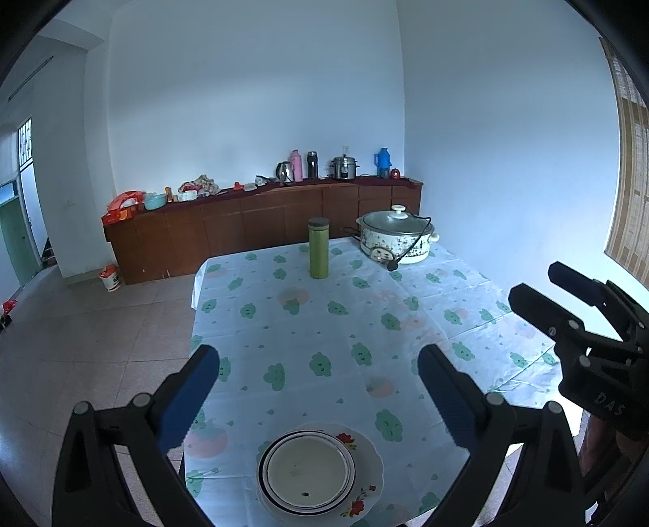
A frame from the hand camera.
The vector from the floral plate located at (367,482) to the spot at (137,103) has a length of 133 inches.
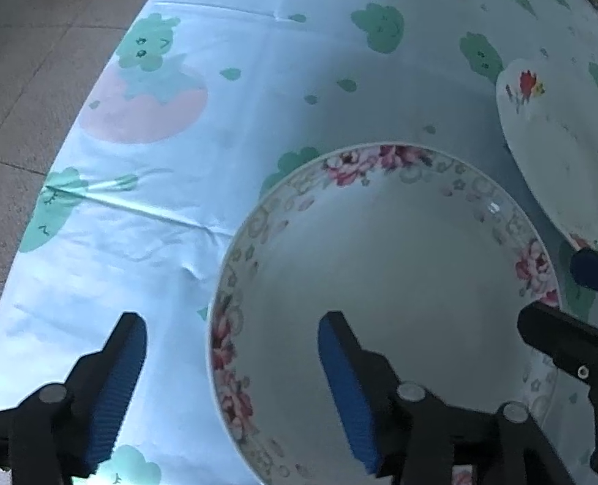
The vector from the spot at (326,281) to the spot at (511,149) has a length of 6 inches.
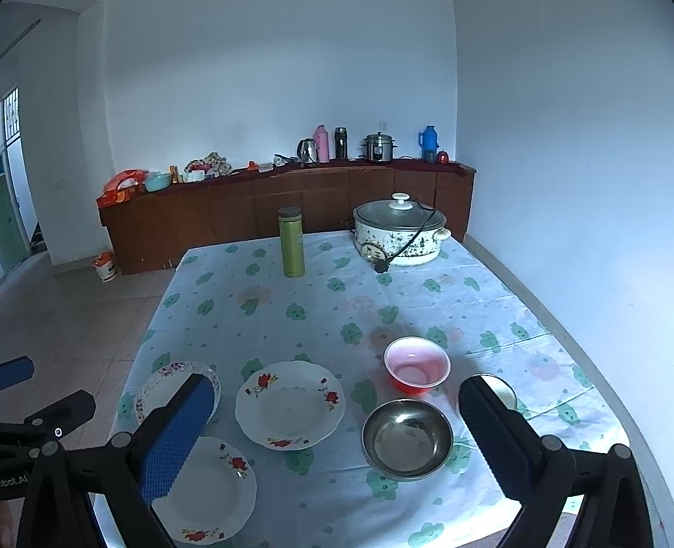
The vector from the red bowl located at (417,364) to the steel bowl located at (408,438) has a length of 7 inches.
